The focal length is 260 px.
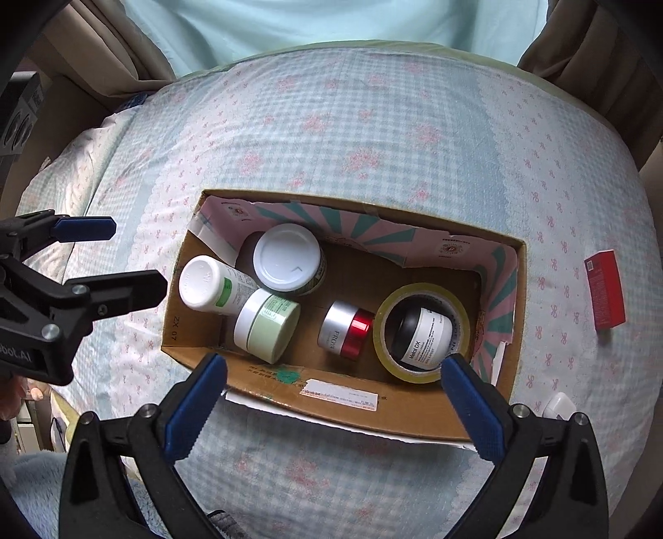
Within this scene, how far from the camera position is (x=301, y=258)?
23.9cm

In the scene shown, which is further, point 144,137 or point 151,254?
point 144,137

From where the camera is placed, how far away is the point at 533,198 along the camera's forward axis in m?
0.249

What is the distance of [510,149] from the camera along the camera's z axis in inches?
10.49

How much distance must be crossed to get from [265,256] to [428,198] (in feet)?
0.652

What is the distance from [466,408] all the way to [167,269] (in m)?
0.401

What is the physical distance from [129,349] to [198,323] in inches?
8.78

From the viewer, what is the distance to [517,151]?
26.3 cm

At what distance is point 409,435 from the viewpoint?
0.500 feet

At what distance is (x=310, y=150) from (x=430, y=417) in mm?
350

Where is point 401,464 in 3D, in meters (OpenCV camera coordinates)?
(0.079, 0.203, 0.225)

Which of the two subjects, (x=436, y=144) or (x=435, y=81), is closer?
(x=436, y=144)

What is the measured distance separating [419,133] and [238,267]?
30.6 cm

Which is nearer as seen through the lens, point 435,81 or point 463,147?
point 463,147

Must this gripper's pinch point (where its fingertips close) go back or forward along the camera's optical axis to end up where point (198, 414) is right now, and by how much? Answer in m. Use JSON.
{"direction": "back", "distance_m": 0.051}

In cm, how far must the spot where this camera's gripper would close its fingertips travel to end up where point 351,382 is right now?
11.9

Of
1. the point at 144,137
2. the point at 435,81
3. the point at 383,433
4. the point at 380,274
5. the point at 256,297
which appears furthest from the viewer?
the point at 144,137

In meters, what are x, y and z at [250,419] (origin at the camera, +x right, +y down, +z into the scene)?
(-0.097, 0.163, 0.264)

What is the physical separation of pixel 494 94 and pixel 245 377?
564 mm

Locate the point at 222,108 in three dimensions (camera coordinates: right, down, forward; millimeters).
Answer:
(-224, -360, 393)

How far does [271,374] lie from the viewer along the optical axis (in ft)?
0.721

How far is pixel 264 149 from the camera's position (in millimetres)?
340

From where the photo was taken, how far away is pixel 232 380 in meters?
0.190

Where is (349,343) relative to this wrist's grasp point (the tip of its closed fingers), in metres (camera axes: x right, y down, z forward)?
(0.015, 0.017, 0.094)

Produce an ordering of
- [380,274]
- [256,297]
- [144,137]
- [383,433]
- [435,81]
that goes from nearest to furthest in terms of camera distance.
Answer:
[383,433] → [256,297] → [380,274] → [435,81] → [144,137]

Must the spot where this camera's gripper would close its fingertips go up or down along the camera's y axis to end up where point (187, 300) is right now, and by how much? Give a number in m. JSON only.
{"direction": "up", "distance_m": 0.022}

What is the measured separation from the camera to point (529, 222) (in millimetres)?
245
